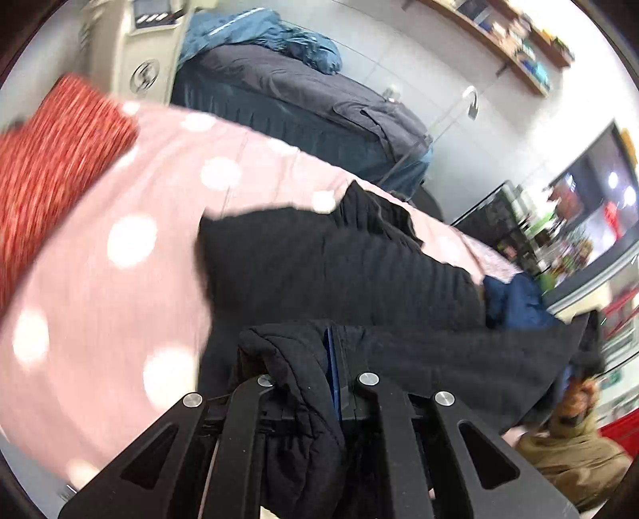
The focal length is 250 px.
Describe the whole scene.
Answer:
A black gripper holds a dark padded garment or cloth over a bed with a patterned pink cover, with a red textured cushion to the left. Behind it is another bed-like surface with dark and blue bedding against a pale tiled wall. Shelves and a window or glass panel are on the right, with part of a person in the lower right.
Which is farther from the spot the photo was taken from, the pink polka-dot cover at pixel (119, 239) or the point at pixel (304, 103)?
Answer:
the point at pixel (304, 103)
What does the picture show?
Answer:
A black gripper is handling a dark padded garment or cloth on a bed with a pink cover.
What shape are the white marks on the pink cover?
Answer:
Round dots
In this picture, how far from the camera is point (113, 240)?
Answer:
0.229m
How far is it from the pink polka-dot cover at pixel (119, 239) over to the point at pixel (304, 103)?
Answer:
0.953m
